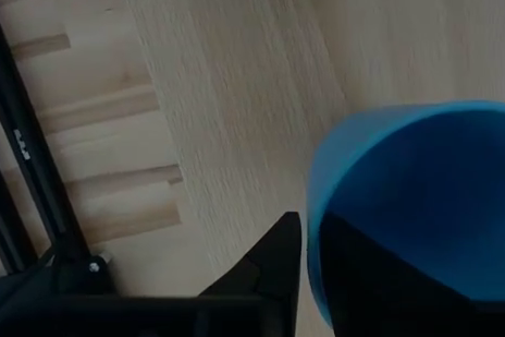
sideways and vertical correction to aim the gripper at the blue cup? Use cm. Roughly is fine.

Depth aside, aligning with the blue cup needs a move of 6 centimetres to the right and 1 centimetre up.

